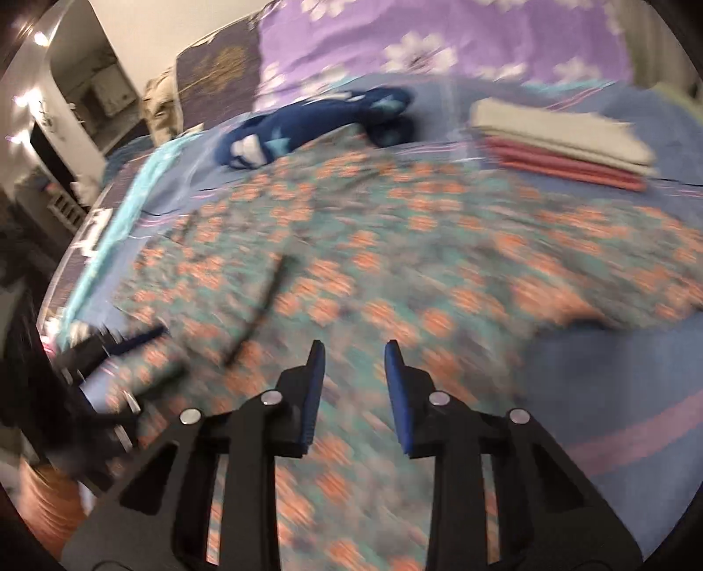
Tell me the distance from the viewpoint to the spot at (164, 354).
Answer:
217 millimeters.
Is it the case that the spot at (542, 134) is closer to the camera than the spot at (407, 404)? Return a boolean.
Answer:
False
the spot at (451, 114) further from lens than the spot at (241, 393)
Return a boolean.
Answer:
True
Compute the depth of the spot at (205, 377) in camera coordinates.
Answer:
188 millimeters.
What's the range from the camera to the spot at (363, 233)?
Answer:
228 millimeters.
